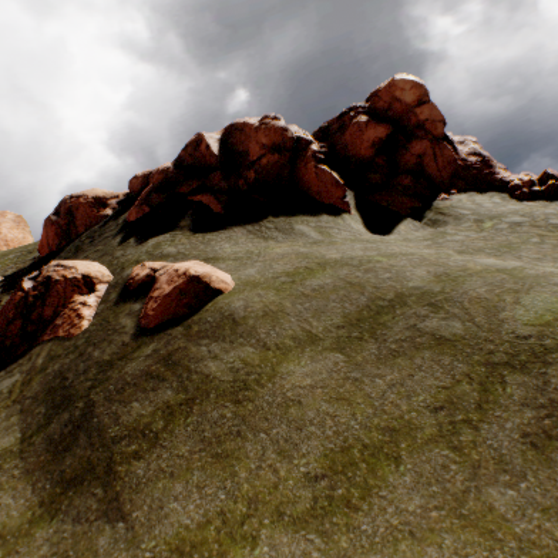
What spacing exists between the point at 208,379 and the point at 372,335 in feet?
14.2

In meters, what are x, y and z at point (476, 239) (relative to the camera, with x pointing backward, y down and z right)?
(-20.29, -1.68, 8.64)

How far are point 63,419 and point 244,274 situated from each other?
277 inches

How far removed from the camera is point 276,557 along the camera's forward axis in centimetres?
697

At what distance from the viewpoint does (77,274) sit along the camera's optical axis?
1799 centimetres

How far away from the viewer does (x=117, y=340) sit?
1363 centimetres

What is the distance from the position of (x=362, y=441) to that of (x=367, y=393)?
1.38 metres

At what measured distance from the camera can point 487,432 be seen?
879 cm

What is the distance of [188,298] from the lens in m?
13.5

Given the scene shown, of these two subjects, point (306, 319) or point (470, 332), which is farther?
point (306, 319)

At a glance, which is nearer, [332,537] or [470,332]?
[332,537]

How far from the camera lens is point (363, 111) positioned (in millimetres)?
30368

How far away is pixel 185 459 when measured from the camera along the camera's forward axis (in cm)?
893

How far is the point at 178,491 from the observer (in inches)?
325

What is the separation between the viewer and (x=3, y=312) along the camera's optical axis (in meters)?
19.4

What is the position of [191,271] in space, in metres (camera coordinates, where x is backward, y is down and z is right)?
(-14.03, -0.22, -2.71)

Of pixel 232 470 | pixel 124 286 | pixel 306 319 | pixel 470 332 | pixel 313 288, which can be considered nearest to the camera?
pixel 232 470

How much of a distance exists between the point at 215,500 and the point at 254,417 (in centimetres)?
200

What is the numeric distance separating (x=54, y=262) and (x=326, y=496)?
15.4 m

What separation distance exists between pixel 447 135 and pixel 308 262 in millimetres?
18979

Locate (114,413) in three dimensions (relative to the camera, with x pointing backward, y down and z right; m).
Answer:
(-10.63, 3.22, -3.92)

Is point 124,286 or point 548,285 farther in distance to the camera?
point 124,286

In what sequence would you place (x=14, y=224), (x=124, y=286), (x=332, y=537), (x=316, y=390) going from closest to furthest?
(x=332, y=537)
(x=316, y=390)
(x=124, y=286)
(x=14, y=224)
